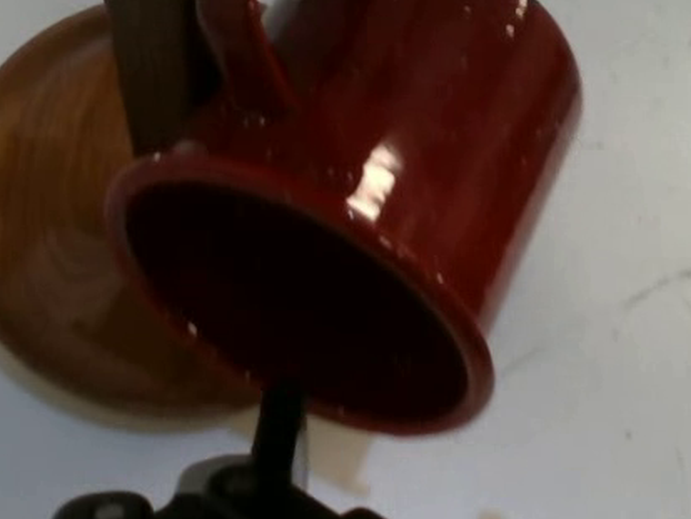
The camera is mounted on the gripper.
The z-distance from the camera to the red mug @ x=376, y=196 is 204 millimetres.
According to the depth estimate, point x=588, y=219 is 355 millimetres from the camera.
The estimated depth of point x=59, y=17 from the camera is 369 millimetres.
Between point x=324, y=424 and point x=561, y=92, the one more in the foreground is point x=561, y=92.
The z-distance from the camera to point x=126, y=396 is 308 millimetres.
